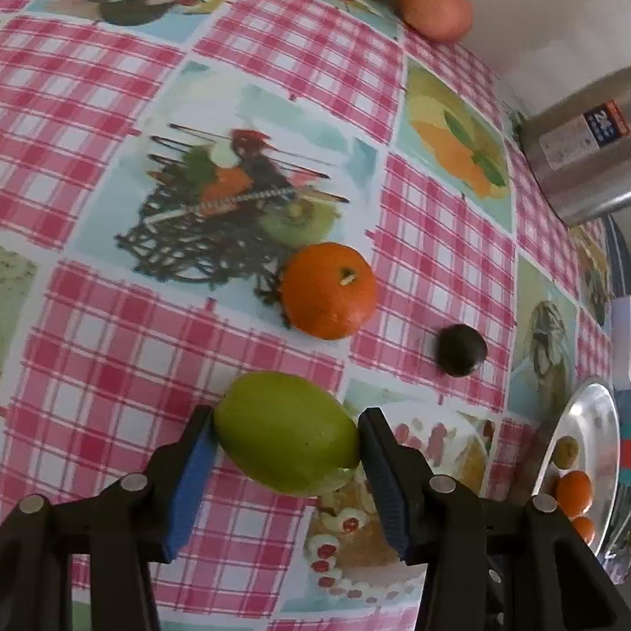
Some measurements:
Question: Next: the green fruit at column 282, row 429 or the small orange at column 327, row 284, which is closer to the camera?
Answer: the green fruit

Question: Edge to edge, how wide is the small orange at column 327, row 284?
Answer: 35 mm

Question: Work out how far the green fruit at column 282, row 429 is from the small orange at column 327, row 284.
Answer: 51 mm

